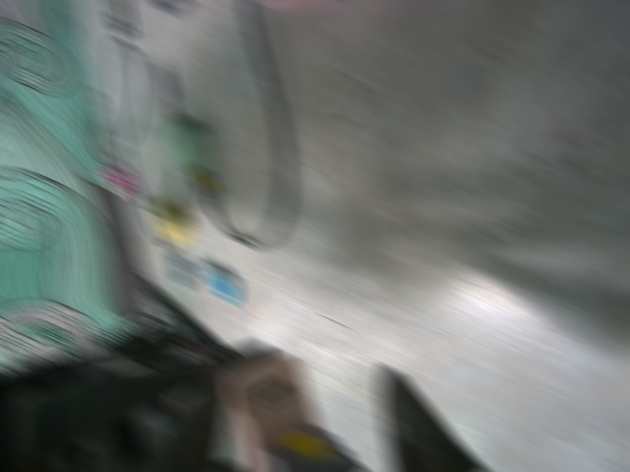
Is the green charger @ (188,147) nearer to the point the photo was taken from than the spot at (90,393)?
No.
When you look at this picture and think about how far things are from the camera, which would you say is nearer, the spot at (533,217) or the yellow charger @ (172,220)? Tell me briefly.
Should be the spot at (533,217).
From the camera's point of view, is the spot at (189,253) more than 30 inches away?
No.
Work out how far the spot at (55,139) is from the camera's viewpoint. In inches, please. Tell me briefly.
The spot at (55,139) sits about 21.5 inches away.
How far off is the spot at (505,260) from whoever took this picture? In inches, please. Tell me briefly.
Approximately 4.6 inches.
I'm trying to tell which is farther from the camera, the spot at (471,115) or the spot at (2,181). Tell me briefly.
The spot at (2,181) is the farther one.
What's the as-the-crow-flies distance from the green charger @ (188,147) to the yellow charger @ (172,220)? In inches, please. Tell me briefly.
approx 4.9 inches
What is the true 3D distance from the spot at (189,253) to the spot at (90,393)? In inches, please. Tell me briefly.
11.9 inches
